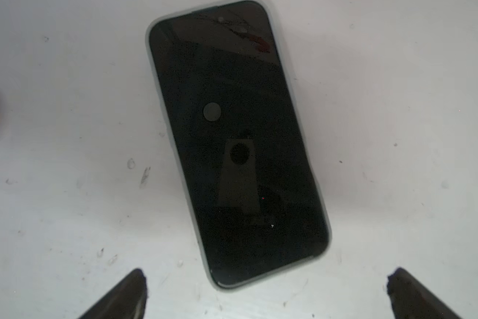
Give me the depth of the dark-screened phone at [238, 142].
(a) 5 inches
(b) 3 inches
(c) 2 inches
(d) 1 inch
a
Operator question: is the dark-screened phone at [238, 142] on the right of the gripper?
(a) Yes
(b) No
b
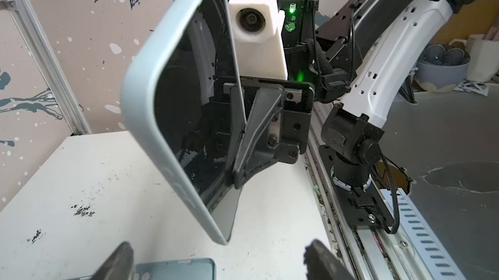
Operator question: is the pale blue phone case at [142, 108] on the right of the gripper?
(a) No
(b) Yes
a
